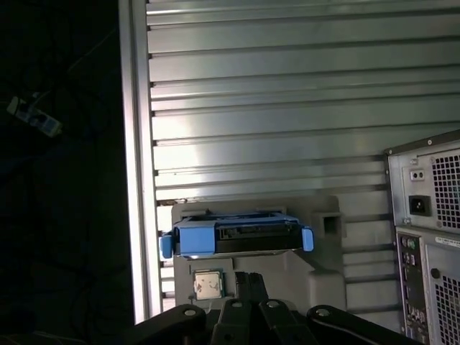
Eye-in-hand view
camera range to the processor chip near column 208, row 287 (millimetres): 347
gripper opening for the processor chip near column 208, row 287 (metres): 0.03
